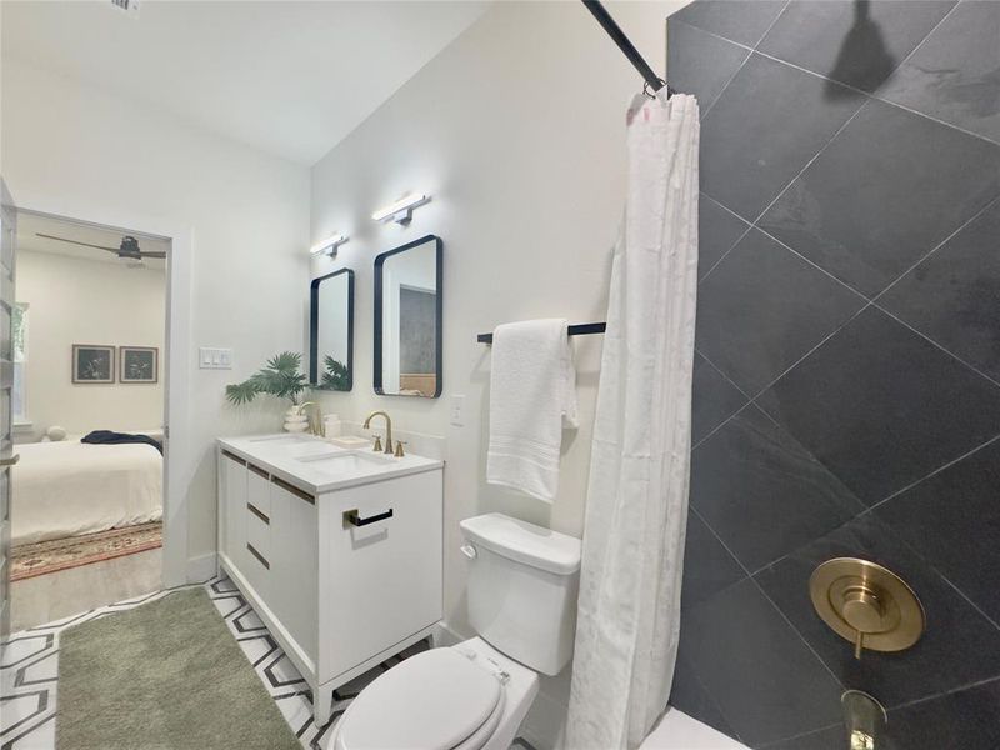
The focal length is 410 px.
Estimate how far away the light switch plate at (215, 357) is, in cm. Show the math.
Edges: (198, 358), (232, 359)
Real span ≈ 20.5 cm
Span in the image = sqrt((232 - 198)^2 + (359 - 358)^2) = 34 px
Depth = focal length * real span / span in the image = 410 * 20.5 / 34 = 247.2 cm
